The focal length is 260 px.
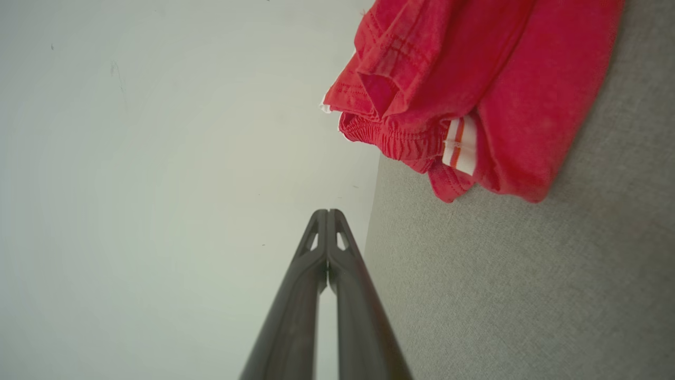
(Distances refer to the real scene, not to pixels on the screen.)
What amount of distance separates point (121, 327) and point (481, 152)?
94.6 centimetres

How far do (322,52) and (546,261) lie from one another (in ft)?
1.59

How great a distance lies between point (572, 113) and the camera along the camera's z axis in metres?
0.10

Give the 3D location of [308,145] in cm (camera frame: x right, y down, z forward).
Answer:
(-6.1, -9.4, 55.7)

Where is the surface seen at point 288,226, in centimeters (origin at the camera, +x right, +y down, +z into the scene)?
(-11.4, 8.6, 62.0)

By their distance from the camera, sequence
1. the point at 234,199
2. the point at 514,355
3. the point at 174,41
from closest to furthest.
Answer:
the point at 514,355, the point at 174,41, the point at 234,199

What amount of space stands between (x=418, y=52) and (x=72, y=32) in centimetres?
63.6

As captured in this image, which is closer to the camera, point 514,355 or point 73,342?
point 514,355

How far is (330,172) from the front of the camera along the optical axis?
0.58 m

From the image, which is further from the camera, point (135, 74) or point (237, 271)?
point (237, 271)

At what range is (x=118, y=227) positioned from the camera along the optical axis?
58.2cm

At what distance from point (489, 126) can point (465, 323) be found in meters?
0.15

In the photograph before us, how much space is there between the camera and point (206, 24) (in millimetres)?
457

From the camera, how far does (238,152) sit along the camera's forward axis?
0.55 metres

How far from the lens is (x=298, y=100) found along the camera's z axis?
52.0cm

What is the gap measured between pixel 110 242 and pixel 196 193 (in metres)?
0.25

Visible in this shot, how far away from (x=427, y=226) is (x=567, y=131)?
159 millimetres

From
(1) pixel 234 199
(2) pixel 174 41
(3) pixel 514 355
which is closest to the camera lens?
(3) pixel 514 355

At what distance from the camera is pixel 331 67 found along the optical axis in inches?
19.77

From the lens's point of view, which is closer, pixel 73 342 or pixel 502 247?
pixel 502 247

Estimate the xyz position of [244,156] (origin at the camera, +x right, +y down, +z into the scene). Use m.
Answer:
(-0.196, -0.071, 0.553)

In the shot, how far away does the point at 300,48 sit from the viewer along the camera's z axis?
484 mm

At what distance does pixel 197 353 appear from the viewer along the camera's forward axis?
2.470 ft
